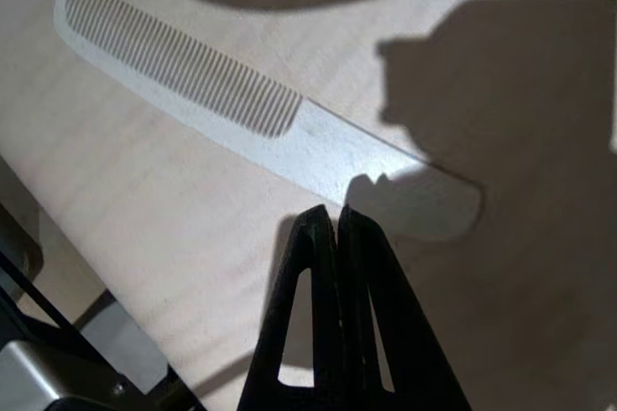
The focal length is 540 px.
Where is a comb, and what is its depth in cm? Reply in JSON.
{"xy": [253, 116], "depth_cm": 17.8}
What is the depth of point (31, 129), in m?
0.22
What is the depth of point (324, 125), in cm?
17.0
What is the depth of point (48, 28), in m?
0.20
